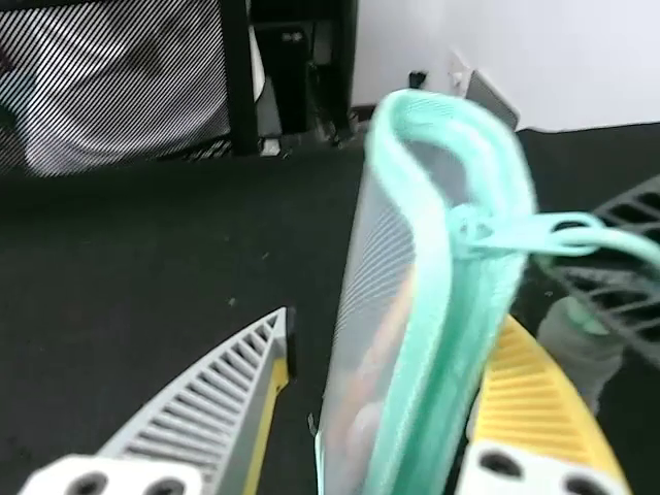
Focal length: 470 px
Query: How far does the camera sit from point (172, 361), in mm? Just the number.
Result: 320
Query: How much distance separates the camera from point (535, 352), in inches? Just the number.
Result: 4
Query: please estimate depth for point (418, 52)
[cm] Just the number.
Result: 170
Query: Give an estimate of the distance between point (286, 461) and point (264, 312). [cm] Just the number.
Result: 11
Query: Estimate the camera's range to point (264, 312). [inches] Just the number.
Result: 14
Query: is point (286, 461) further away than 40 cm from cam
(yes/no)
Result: No
